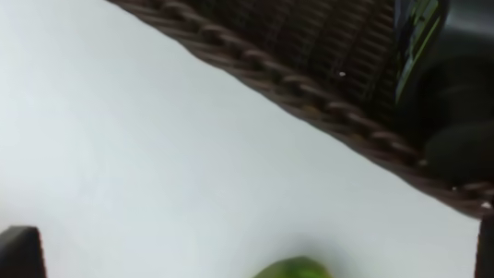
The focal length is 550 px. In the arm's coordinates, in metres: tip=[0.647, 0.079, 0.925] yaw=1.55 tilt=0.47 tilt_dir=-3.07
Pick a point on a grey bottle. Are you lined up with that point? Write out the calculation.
Grey bottle: pixel (463, 2)
Going straight down, the gripper lands at: (264, 188)
Error right in the image ≈ 0.073 m
Error up in the image ≈ 0.077 m
Image right, in the arm's axes = (cos(yaw), sin(yaw)) = (cos(1.55), sin(1.55)) = (0.021, 1.000)
Image up, in the arm's axes = (-sin(yaw), cos(yaw)) = (-1.000, 0.021)
Move = error right · image right + error up · image up = 0.073 · (0.021, 1.000) + 0.077 · (-1.000, 0.021) = (-0.075, 0.075) m
Target = tip + move = (0.647, 0.079) + (-0.075, 0.075) = (0.572, 0.154) m
Length of the move = √((-0.075)² + 0.075²) = 0.106 m
Lined up (within 0.02 m)? 0.106 ≥ 0.02, so no
